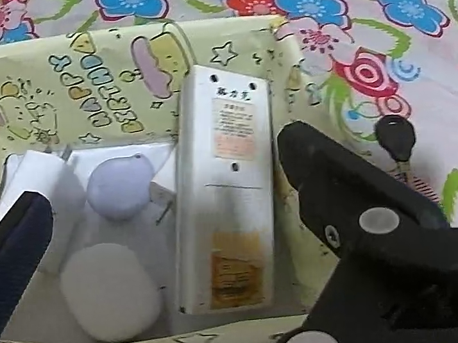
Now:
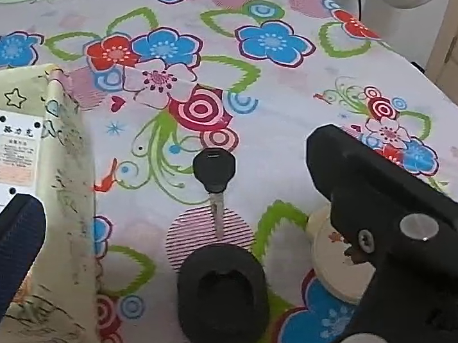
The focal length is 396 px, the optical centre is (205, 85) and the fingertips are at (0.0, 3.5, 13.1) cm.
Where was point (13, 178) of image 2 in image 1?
[233, 151]
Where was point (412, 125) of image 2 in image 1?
out of view
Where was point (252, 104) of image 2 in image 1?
[415, 71]
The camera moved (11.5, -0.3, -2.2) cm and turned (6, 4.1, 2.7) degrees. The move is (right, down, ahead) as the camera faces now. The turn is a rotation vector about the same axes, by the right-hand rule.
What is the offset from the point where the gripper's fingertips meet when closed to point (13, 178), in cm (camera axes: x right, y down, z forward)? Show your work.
Same point in image 1: (233, 151)
Lens distortion: too large to triangulate
Depth ≈ 20.7 cm
Right of the camera ≈ -11.2 cm
Down from the camera ≈ 5.4 cm
From the fingertips = (right, down, depth) - fingertips = (-11.2, 5.4, 20.7) - (0.0, 3.5, 13.1) = (-11.2, 1.9, 7.6) cm
If I closed now, would that point be between the fingertips? no
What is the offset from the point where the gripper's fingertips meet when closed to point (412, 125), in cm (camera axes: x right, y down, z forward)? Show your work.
Same point in image 1: out of view, so can't triangulate
Depth ≈ 31.8 cm
Right of the camera ≈ 18.6 cm
Down from the camera ≈ 3.6 cm
From the fingertips = (right, down, depth) - fingertips = (18.6, 3.6, 31.8) - (0.0, 3.5, 13.1) = (18.6, 0.1, 18.7) cm
If I closed now, would that point be between the fingertips? no
